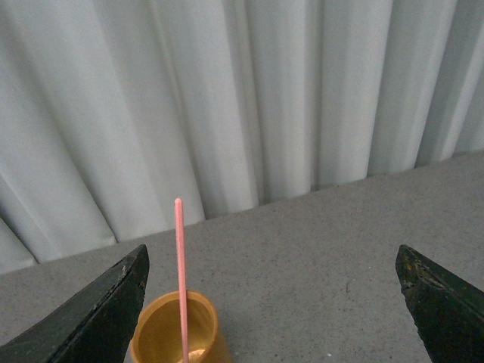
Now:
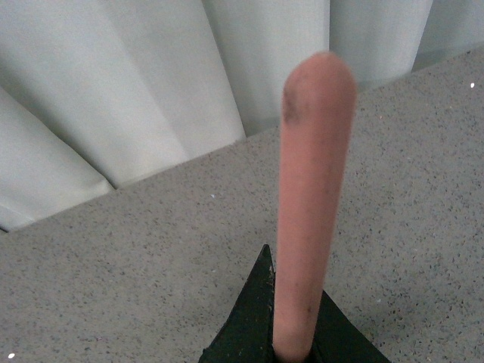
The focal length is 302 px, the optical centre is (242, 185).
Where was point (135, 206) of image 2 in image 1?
[129, 252]
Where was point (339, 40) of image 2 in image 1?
[265, 169]
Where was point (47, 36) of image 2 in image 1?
[109, 155]
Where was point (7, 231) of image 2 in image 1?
[39, 262]
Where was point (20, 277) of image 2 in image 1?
[45, 289]
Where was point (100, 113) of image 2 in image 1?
[122, 193]
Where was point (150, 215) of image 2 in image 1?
hidden
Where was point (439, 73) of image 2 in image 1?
[320, 192]
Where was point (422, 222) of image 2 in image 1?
[291, 268]
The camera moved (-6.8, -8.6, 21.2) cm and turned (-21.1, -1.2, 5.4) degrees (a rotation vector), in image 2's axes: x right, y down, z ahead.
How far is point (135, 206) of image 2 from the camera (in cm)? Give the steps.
In image 1: (129, 252)
Lens distortion: small
Without the rotation = (129, 252) rotated by (21.1, 1.2, -5.4) degrees = (140, 149)
Shift in y = 149 - 206 = -57 px
Pixels from centre = 149 - 185 = -36 px
Depth = (focal length × move down - pixels from centre × move ahead) / shift = (302 × (-8.6) - (-36) × 21.2) / (-57) = (-2597.2 - (-763.2)) / (-57) = -1834 / (-57) = 32.2 cm
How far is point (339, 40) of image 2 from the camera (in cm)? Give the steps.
In image 1: (265, 169)
Lens distortion: small
Without the rotation = (265, 169) rotated by (21.1, 1.2, -5.4) degrees = (267, 47)
Shift in x = 267 - 339 = -72 px
Pixels from centre = 267 - 242 = 25 px
Depth = (focal length × move right - pixels from centre × move ahead) / shift = (302 × (-6.8) - 25 × 21.2) / (-72) = (-2053.6 - 530) / (-72) = -2583.6 / (-72) = 35.9 cm
